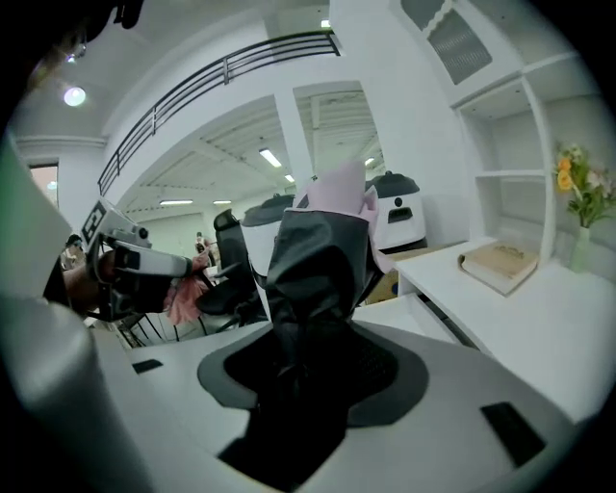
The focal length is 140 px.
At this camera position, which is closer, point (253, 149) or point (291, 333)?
point (291, 333)

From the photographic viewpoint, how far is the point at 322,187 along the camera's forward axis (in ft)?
0.32

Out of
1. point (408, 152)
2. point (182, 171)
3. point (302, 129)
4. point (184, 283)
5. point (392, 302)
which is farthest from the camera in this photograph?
point (182, 171)

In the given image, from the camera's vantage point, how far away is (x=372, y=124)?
8.375 ft

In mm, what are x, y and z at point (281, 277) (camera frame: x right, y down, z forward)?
(-17, 18, 86)

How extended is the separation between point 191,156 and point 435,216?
370.3 centimetres

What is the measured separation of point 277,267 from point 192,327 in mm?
2273

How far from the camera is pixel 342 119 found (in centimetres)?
230.3

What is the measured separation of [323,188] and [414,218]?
0.94m

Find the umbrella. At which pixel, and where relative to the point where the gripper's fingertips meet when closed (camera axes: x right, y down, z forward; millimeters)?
(318, 252), offset (12, -50, -24)

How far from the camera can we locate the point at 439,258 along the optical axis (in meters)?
0.38

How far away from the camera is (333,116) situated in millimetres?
2174

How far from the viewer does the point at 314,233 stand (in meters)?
0.09

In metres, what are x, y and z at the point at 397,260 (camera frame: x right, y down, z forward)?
(0.401, 0.056, 0.608)

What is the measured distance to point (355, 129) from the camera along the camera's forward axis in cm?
271.9

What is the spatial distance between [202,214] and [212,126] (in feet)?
12.47

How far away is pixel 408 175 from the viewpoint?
103.1 cm

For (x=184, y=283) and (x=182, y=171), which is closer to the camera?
(x=184, y=283)
